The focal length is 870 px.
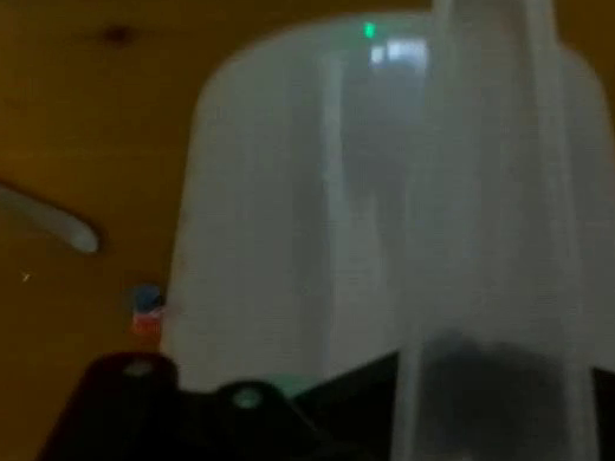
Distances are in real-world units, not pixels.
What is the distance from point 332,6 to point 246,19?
3.4 cm

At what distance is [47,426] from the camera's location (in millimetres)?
459

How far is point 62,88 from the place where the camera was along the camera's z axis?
354mm

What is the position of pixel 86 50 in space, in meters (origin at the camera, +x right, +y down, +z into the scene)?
(-0.088, -0.072, 0.345)

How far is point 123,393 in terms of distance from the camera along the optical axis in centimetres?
12.3

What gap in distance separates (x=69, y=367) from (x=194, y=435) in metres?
0.338

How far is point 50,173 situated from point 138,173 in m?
0.038

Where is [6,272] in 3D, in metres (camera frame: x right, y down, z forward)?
(-0.141, 0.020, 0.405)

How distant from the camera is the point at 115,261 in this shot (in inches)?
15.92

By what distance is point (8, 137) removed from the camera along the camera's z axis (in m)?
0.366

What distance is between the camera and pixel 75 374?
0.441m

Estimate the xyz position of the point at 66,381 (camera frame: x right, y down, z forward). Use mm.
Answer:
(-124, 78, 443)

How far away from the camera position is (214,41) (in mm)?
345

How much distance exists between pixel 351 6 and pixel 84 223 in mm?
153

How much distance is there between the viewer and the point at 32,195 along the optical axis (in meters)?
0.382

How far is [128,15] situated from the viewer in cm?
33.8

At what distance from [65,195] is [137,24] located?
8.8 centimetres

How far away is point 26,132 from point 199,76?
0.079 meters
